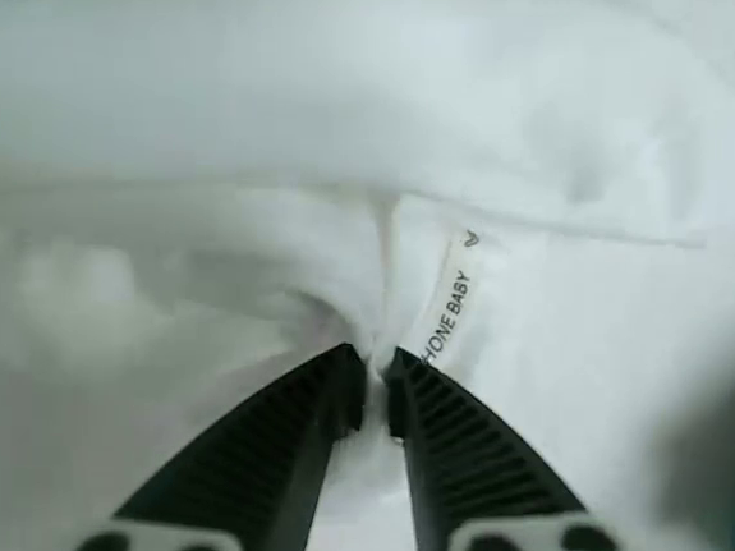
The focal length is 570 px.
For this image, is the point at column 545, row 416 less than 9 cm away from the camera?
no

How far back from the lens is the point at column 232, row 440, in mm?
~101 mm

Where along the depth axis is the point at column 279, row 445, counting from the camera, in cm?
~10.1 cm

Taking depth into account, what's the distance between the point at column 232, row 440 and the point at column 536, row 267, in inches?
~3.7 in

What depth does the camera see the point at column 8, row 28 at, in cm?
~14.5 cm

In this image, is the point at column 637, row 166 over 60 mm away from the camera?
yes

